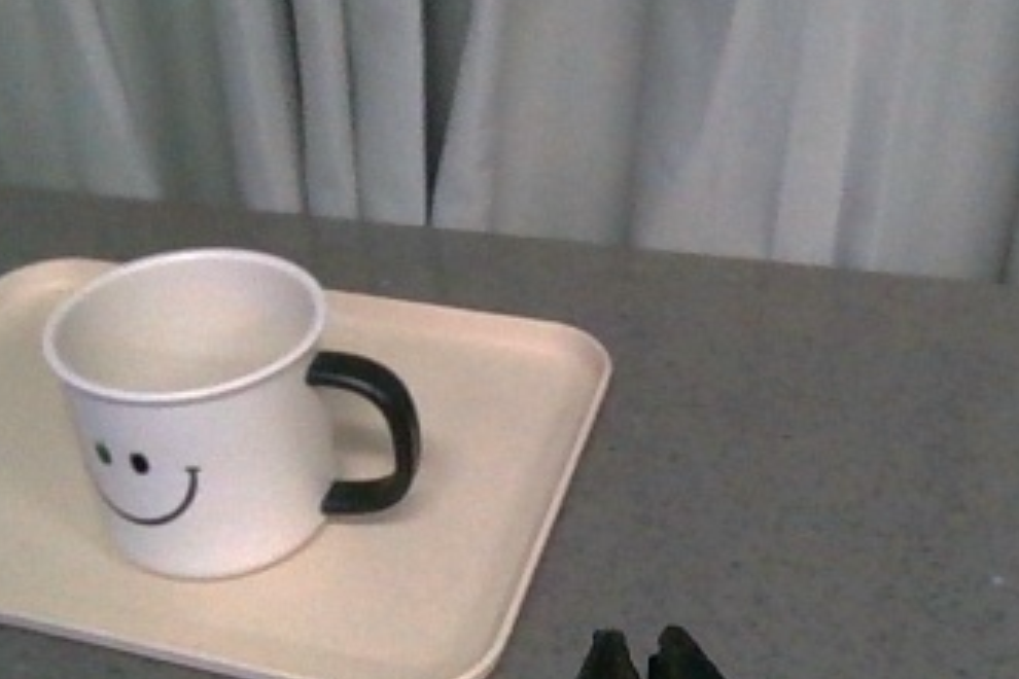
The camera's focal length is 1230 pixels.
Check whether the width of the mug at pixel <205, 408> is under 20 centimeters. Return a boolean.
True
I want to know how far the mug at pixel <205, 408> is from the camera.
37.8 centimeters.
